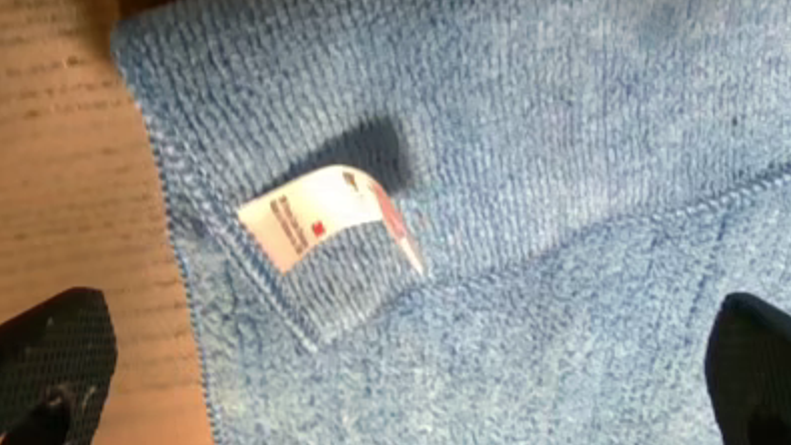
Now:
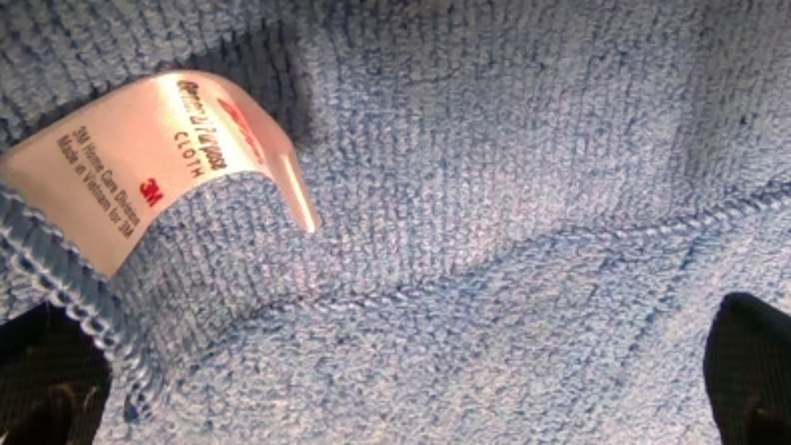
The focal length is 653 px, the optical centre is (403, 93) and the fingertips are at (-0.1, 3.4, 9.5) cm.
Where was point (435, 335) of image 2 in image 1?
[528, 309]
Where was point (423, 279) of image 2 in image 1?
[509, 262]
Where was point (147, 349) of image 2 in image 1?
[314, 331]
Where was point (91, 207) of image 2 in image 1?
[282, 237]
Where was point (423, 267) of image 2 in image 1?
[508, 253]
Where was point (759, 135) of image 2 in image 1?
[752, 130]
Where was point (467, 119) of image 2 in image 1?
[522, 144]
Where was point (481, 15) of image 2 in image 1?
[520, 76]
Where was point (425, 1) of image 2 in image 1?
[482, 74]
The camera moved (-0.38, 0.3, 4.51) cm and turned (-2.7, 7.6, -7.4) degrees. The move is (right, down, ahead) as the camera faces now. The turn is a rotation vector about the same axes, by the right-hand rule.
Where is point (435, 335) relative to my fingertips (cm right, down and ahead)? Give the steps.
Match in image 1: (528, 309)
Lens distortion: small
Corrected for the turn = (528, 309) rotated by (2.7, -7.6, 7.4) degrees = (413, 281)
Disparity in y = 281 - 335 = -54 px
Pixels from centre = 281 - 93 = 188 px
Depth = (focal length * move down - pixels from centre * move ahead) / disparity = (653 * 0.3 - 188 * 4.51) / (-54) = (195.9 - 847.88) / (-54) = -651.98 / (-54) = 12.1 cm
Right of the camera = (x - centre x) * depth / focal length = (435 - 403) * 12.1 / 653 = 0.6 cm
Down from the camera = (y - centre y) * depth / focal length = (335 - 93) * 12.1 / 653 = 4.5 cm
Offset = (right, down, depth) - fingertips = (0.6, 4.5, 12.1) - (-0.1, 3.4, 9.5) = (0.7, 1.1, 2.6) cm
Between the fingers? no
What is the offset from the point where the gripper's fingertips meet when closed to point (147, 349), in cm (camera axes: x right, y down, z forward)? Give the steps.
Match in image 1: (314, 331)
Lens distortion: small
Corrected for the turn = (314, 331) rotated by (2.7, -7.6, 7.4) degrees = (197, 284)
Disparity in y = 284 - 349 = -65 px
Pixels from centre = 284 - 93 = 191 px
Depth = (focal length * move down - pixels from centre * move ahead) / disparity = (653 * 0.3 - 191 * 4.51) / (-65) = (195.9 - 861.41) / (-65) = -665.51 / (-65) = 10.2 cm
Right of the camera = (x - centre x) * depth / focal length = (147 - 403) * 10.2 / 653 = -4.0 cm
Down from the camera = (y - centre y) * depth / focal length = (349 - 93) * 10.2 / 653 = 4.0 cm
Offset = (right, down, depth) - fingertips = (-4.0, 4.0, 10.2) - (-0.1, 3.4, 9.5) = (-3.9, 0.6, 0.7) cm
Between the fingers? maybe
